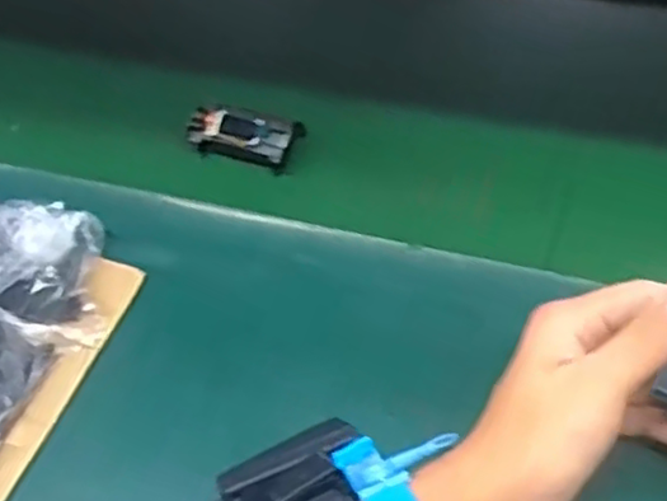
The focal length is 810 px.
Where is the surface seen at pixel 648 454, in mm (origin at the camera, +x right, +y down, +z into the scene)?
(161, 105, 392)

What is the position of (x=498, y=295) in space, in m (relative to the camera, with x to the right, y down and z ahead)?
(0.096, 0.027, 0.458)

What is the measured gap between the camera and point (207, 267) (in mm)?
490

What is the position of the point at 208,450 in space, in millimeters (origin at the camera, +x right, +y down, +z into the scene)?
(-69, 113, 446)

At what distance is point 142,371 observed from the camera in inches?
18.36

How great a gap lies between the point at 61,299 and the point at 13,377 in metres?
0.050

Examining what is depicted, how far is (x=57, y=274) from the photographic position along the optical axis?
18.82 inches

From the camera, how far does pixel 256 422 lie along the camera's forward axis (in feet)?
1.490

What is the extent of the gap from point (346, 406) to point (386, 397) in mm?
24

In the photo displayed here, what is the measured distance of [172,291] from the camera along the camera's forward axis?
48.9 centimetres

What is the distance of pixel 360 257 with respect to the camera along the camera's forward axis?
0.484 metres

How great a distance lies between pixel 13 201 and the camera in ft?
1.664

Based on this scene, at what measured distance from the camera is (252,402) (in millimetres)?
460

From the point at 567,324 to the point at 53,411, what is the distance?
0.922 ft

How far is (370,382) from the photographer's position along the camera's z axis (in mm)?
455

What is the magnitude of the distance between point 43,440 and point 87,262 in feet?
0.356
